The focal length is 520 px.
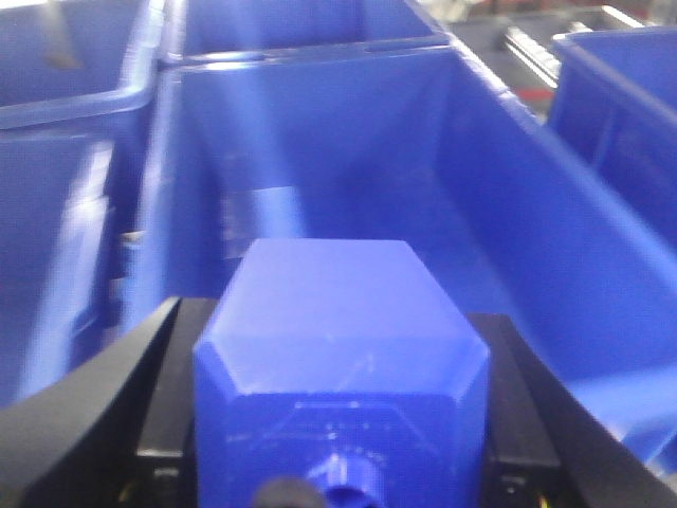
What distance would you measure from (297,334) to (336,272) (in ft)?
0.089

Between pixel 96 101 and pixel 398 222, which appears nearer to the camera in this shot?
pixel 96 101

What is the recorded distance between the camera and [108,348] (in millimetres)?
90

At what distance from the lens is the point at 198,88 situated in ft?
1.910

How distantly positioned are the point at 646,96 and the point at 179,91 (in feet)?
1.539

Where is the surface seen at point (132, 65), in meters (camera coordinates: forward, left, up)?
(0.525, 0.193, 0.167)

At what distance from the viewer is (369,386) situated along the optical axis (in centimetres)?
6.9

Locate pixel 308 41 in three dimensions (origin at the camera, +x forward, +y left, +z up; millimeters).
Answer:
(1027, 35, 374)

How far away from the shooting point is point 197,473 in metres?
0.078

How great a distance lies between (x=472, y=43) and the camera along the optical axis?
113.8cm

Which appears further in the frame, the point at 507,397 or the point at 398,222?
the point at 398,222

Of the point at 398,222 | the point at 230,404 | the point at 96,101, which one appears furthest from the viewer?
the point at 398,222

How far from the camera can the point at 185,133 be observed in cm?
53.7

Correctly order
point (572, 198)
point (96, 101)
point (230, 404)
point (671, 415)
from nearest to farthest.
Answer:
point (230, 404), point (671, 415), point (572, 198), point (96, 101)

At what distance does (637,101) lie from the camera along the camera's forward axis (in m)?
0.503

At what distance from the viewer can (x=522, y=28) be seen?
3.738 ft

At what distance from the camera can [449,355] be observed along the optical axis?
0.075 metres

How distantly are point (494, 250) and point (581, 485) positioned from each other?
1.667 feet

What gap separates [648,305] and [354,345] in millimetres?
345

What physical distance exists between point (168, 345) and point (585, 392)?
0.251 metres

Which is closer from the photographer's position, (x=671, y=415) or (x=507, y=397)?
(x=507, y=397)

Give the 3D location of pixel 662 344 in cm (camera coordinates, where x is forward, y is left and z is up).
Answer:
(33.9, -21.7, -7.2)

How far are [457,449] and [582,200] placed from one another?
38.1 centimetres
